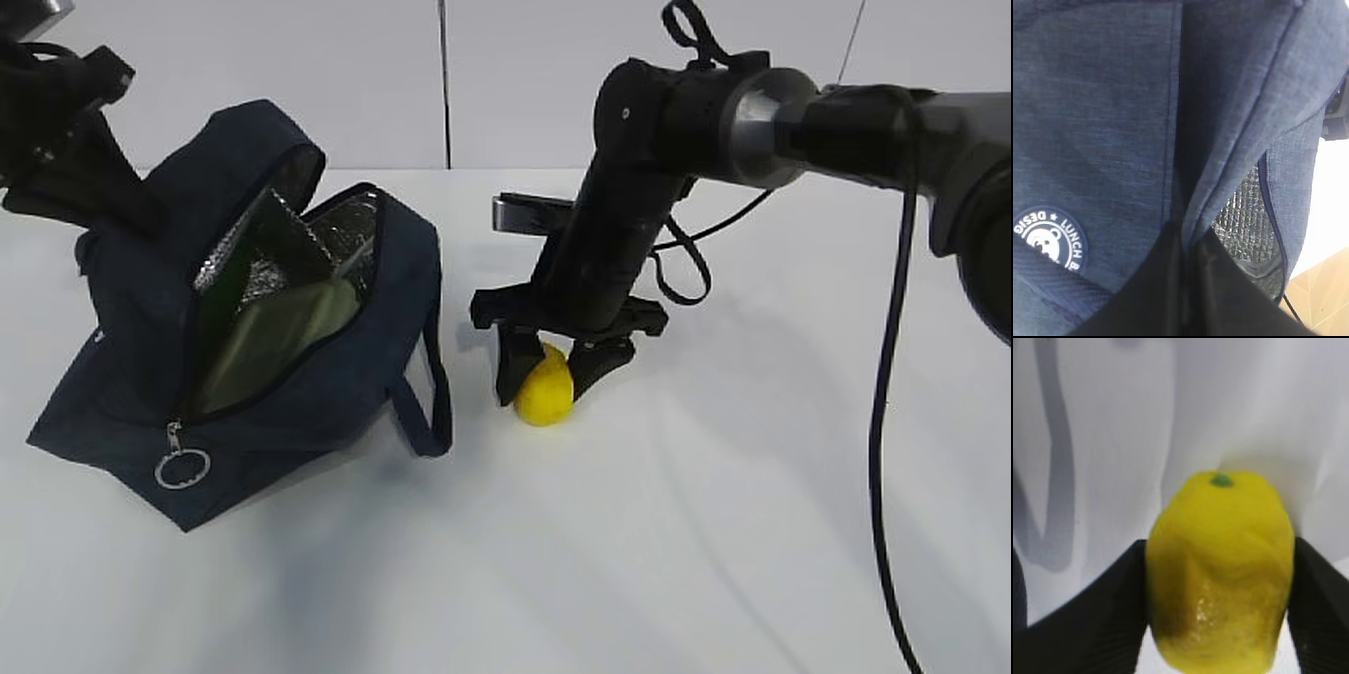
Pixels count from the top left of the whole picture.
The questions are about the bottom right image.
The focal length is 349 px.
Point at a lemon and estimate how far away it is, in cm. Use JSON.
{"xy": [1220, 560], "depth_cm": 9.6}
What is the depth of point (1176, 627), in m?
0.10
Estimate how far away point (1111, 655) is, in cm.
8.0
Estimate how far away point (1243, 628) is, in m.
0.10
